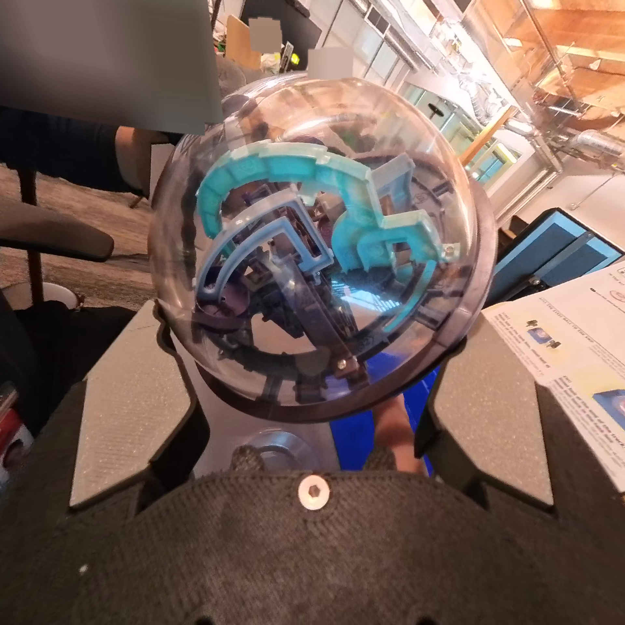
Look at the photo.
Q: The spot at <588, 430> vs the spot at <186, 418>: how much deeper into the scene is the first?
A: 28.8cm.
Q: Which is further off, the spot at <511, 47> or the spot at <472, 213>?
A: The spot at <511, 47>.
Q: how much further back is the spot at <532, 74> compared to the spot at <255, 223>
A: 446.5cm.
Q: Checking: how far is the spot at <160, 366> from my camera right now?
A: 8.3cm.
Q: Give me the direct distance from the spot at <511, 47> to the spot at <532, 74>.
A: 61.1cm.
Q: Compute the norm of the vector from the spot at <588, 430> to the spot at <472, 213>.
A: 45.4cm.
